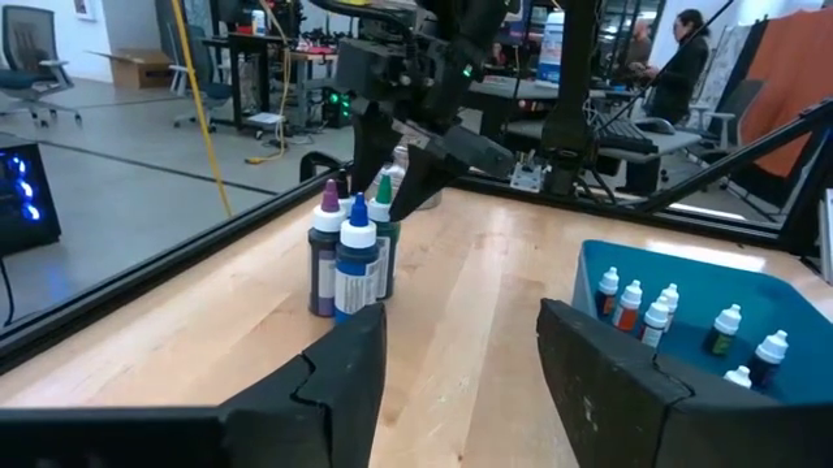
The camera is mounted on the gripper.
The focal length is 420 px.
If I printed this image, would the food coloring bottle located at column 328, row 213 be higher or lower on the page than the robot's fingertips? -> higher
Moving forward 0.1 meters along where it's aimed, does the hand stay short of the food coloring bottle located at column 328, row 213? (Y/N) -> Y
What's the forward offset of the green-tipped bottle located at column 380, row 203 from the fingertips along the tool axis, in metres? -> approx. 0.260 meters
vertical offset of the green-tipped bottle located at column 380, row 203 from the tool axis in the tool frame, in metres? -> down by 0.042 meters
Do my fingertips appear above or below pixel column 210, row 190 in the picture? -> below
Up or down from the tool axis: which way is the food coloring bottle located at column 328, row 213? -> down
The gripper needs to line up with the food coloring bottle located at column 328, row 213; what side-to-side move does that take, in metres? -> left by 0.084 meters
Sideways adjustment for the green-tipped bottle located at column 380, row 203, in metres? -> left by 0.045 meters
